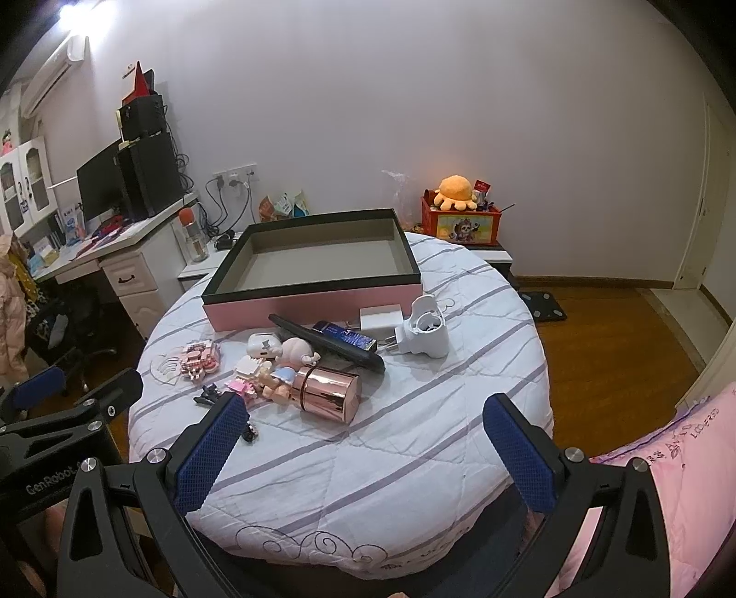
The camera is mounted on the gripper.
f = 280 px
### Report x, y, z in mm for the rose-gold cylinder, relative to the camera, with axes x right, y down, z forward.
(-29, 66, 232)

